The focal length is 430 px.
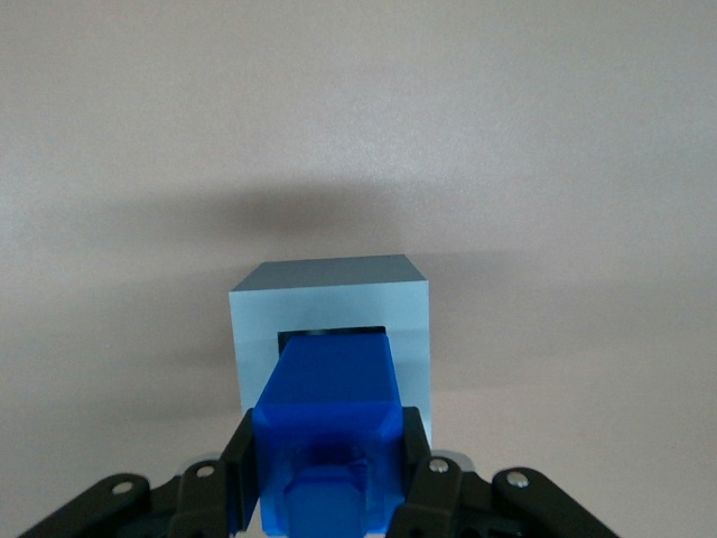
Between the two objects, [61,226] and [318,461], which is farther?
[61,226]

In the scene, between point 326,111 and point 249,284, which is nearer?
point 249,284

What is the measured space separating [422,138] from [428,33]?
0.195 ft

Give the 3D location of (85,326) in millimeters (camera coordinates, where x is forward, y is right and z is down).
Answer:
(272, -176, 36)

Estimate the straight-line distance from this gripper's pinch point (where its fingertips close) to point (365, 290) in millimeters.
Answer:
60

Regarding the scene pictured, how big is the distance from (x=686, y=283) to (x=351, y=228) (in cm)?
22.3

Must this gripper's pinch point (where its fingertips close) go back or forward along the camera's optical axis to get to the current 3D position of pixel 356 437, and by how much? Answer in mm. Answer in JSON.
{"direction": "back", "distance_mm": 29}

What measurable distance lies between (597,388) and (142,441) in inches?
12.19

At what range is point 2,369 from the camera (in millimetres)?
274

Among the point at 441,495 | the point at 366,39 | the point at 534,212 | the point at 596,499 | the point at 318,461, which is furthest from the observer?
the point at 596,499

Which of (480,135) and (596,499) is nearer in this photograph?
(480,135)

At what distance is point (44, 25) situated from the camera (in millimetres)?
240

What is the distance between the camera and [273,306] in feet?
0.638

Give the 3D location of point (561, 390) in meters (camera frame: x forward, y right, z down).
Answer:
(0.292, 0.135, 0.082)

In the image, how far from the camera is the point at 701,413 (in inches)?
11.76

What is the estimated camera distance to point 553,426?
0.296m

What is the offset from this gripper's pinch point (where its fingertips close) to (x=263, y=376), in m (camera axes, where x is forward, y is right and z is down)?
(0.047, -0.037, -0.004)

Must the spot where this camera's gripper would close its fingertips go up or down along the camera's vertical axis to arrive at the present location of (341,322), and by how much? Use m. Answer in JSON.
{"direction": "up", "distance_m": 0.029}

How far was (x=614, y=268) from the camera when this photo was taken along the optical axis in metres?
0.278

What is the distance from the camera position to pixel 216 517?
8.9cm

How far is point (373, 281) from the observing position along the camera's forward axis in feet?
0.647

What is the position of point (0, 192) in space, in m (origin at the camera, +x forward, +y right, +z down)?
(0.255, -0.216, -0.046)

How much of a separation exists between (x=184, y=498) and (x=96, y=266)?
0.218m

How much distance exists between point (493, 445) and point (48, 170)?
0.333 metres

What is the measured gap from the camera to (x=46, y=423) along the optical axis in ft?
0.925

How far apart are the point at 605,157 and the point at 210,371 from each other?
285mm

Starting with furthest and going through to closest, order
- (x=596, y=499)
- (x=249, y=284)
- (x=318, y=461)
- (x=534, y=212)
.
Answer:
(x=596, y=499)
(x=534, y=212)
(x=249, y=284)
(x=318, y=461)
